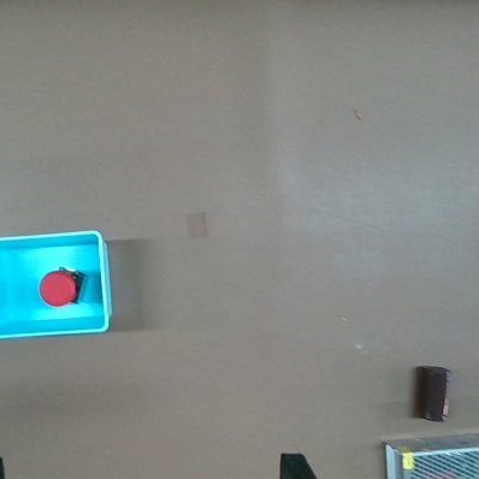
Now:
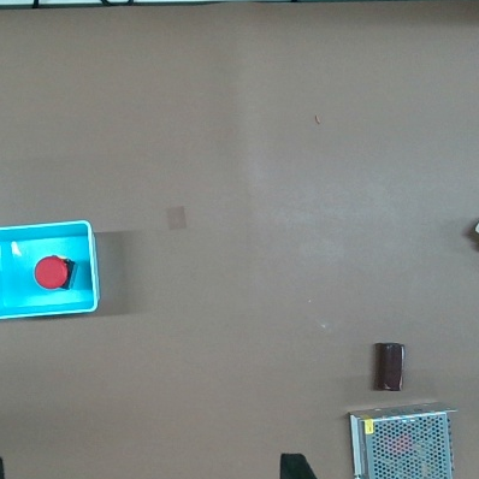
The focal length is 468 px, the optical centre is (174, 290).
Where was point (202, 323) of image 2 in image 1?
[224, 341]
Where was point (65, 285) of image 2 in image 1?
[74, 300]
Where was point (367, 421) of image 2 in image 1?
[406, 455]
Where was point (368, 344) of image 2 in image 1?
[409, 368]
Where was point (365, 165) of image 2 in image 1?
[411, 166]
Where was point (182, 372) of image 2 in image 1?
[201, 394]
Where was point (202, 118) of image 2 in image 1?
[227, 113]
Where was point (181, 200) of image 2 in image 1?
[202, 205]
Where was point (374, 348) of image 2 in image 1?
[416, 372]
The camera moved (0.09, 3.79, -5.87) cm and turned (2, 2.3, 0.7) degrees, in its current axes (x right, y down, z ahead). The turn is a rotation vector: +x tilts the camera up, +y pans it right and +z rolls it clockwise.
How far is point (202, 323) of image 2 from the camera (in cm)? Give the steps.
Match in image 1: (224, 341)
Lens distortion: small
Corrected for the turn = (224, 341) rotated by (-2, -2.3, -0.7) degrees = (206, 357)
Shift in y = 357 - 323 = 34 px
Pixels from centre = 357 - 290 = 67 px
Depth = (focal length * move down - pixels from centre * move ahead) / shift = (468 * 3.79 - 67 * (-5.87)) / 34 = (1773.72 - (-393.29)) / 34 = 2167.01 / 34 = 63.7 cm
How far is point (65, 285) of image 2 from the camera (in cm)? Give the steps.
Match in image 1: (74, 300)
Lens distortion: small
Corrected for the turn = (74, 300) rotated by (-2, -2.3, -0.7) degrees = (54, 318)
Shift in y = 318 - 285 = 33 px
Pixels from centre = 318 - 290 = 28 px
Depth = (focal length * move down - pixels from centre * move ahead) / shift = (468 * 3.79 - 28 * (-5.87)) / 33 = (1773.72 - (-164.36)) / 33 = 1938.08 / 33 = 58.7 cm
